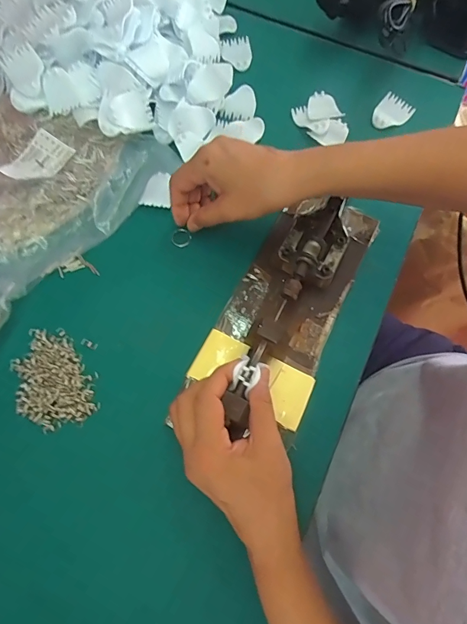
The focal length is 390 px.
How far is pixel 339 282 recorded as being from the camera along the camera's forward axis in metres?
0.391

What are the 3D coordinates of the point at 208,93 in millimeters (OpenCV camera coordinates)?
(-28, -246, 439)

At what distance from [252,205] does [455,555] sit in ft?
0.893

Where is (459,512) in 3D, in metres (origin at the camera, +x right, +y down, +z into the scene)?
(0.124, 0.110, 0.214)

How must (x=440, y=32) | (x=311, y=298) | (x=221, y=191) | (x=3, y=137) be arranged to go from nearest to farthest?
1. (x=221, y=191)
2. (x=311, y=298)
3. (x=3, y=137)
4. (x=440, y=32)

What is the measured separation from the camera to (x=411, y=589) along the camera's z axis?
0.211 meters

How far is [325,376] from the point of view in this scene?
14.25 inches

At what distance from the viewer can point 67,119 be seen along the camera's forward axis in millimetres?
435

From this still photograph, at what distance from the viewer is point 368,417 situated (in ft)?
1.421

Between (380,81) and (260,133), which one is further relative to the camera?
(380,81)

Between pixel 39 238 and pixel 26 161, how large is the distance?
92 millimetres

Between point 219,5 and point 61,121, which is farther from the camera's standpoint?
point 219,5

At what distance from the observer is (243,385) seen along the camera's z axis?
314mm

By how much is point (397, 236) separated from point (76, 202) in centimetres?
34.4

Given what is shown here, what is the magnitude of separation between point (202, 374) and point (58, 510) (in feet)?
0.719

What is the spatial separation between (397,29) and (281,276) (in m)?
0.317

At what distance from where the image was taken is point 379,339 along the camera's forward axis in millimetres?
592

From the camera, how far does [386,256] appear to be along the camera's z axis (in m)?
0.413

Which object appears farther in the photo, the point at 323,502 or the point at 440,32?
the point at 440,32

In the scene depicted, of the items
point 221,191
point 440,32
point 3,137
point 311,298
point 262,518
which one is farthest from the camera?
point 440,32

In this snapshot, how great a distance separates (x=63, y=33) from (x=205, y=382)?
402 mm

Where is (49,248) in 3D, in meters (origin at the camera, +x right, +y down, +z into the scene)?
(-0.189, -0.065, 0.401)

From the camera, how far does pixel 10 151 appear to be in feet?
1.403
